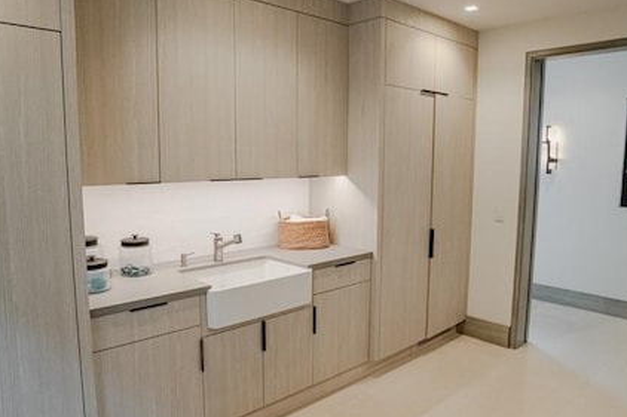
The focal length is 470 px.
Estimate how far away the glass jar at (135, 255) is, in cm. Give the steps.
Endpoints: (135, 234), (135, 277)
Physical span ≈ 23.9 cm
Span in pixels = 277 - 234 = 43 px
Distance = focal length · physical span / span in pixels = 470 · 23.9 / 43 = 261.2 cm
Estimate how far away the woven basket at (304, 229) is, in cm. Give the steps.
Endpoints: (277, 231), (331, 231)
Physical span ≈ 37.8 cm
Span in pixels = 331 - 277 = 54 px
Distance = focal length · physical span / span in pixels = 470 · 37.8 / 54 = 329.0 cm
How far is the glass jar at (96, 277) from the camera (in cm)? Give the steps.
Endpoints: (95, 255), (98, 293)
Physical span ≈ 18.3 cm
Span in pixels = √((98 - 95)² + (293 - 255)²) = 38 px
Distance = focal length · physical span / span in pixels = 470 · 18.3 / 38 = 226.3 cm
